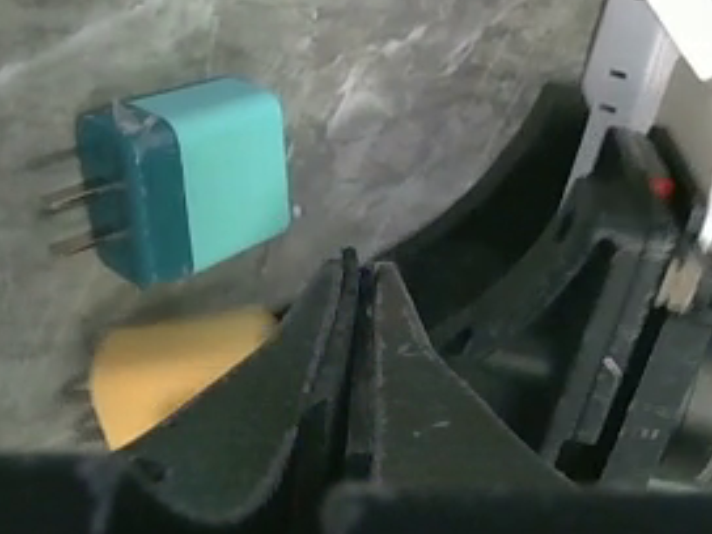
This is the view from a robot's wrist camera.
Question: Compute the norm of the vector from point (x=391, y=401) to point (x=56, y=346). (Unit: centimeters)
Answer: 19.1 centimeters

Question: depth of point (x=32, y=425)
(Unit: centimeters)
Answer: 27.2 centimeters

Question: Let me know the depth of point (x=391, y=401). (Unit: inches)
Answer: 3.7 inches

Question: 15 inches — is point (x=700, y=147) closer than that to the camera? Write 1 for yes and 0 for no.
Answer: 1

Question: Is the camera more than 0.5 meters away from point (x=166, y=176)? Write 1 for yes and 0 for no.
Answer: 0

